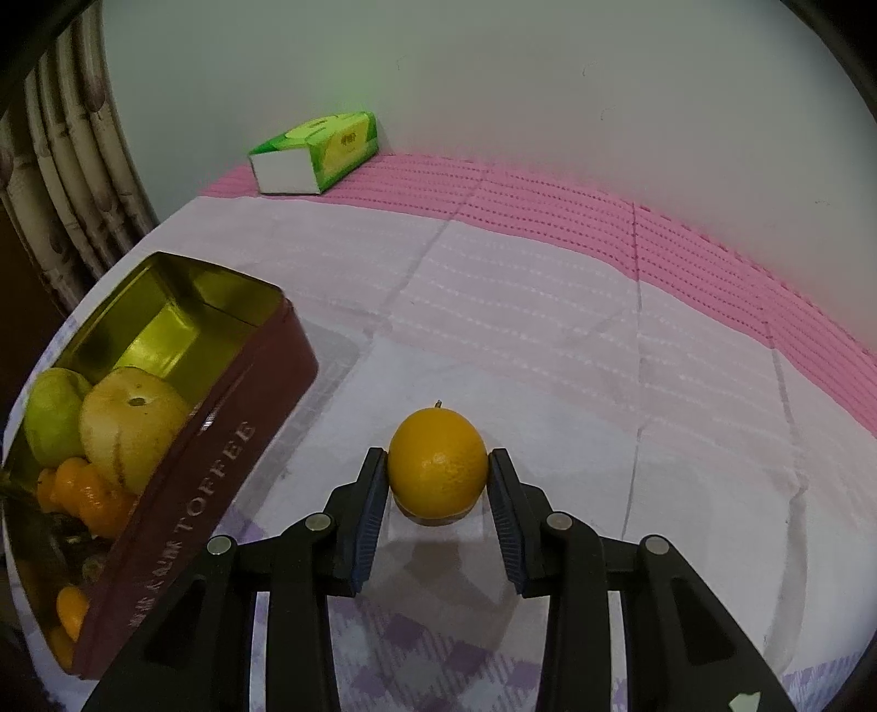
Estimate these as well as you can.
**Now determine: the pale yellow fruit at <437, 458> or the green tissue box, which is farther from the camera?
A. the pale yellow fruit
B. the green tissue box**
B. the green tissue box

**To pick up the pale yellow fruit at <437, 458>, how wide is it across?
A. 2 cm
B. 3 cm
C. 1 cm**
B. 3 cm

